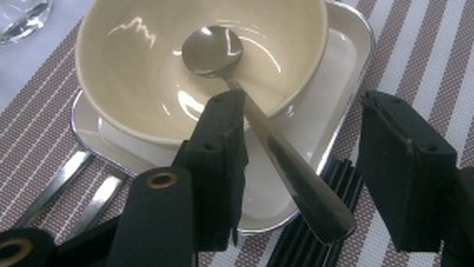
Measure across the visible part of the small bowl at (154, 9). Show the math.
True span: about 12.0 cm
Edge pixels: (77, 72), (325, 0)
Span in the image = sqrt((325 - 77)^2 + (72 - 0)^2) = 258 px
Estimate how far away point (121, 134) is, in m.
0.223
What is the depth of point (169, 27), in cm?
21.9
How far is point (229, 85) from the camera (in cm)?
21.7
